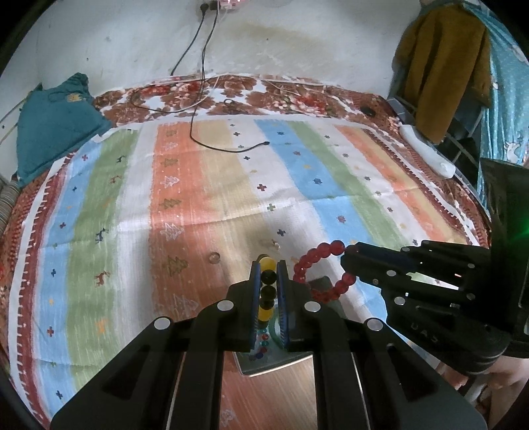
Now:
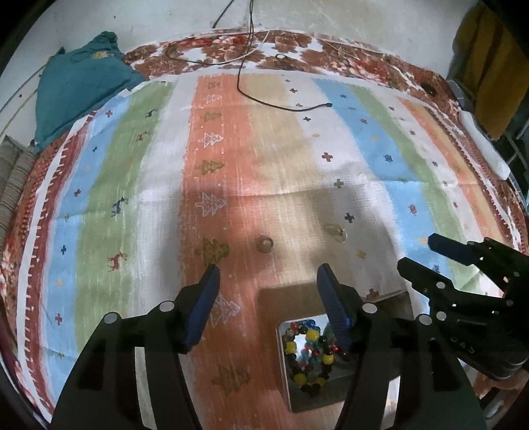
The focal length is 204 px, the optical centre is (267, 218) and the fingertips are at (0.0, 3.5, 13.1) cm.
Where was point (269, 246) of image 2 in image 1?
[217, 258]
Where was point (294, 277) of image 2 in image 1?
[238, 279]
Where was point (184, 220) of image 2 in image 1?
[153, 244]
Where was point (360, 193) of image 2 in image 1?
[290, 212]
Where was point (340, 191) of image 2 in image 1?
[272, 213]
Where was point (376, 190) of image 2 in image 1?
[304, 208]
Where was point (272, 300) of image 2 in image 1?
[222, 296]
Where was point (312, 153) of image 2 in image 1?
[250, 186]
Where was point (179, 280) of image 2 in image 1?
[151, 287]
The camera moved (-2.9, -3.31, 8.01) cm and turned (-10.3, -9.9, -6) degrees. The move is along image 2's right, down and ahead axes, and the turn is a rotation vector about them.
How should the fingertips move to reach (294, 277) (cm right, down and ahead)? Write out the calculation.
Match in image 1: (238, 279)
Lens distortion: small
With the camera's turn undone = (238, 279) rotated by (10.3, 9.9, 6) degrees = (270, 239)
Shift in y = 239 - 277 = -38 px
Pixels from centre = 239 - 218 = 21 px
Depth = (focal length * move down - pixels from centre * move ahead) / shift = (204 * (-3.31) - 21 * 8.01) / (-38) = (-675.24 - 168.21) / (-38) = -843.45 / (-38) = 22.2 cm
Right of the camera ≈ 3.0 cm
Down from the camera ≈ 6.7 cm
Offset = (right, down, depth) - fingertips = (3.0, 6.7, 22.2) - (0.0, 3.5, 13.1) = (3.0, 3.2, 9.1) cm
Is that point where the fingertips would close? no
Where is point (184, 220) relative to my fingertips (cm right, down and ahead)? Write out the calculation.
Match in image 1: (153, 244)
Lens distortion: too large to triangulate
Estimated depth ≈ 24.4 cm
Right of the camera ≈ -10.6 cm
Down from the camera ≈ 0.3 cm
Offset = (right, down, depth) - fingertips = (-10.6, 0.3, 24.4) - (0.0, 3.5, 13.1) = (-10.6, -3.2, 11.3) cm
Is that point where the fingertips would close? no
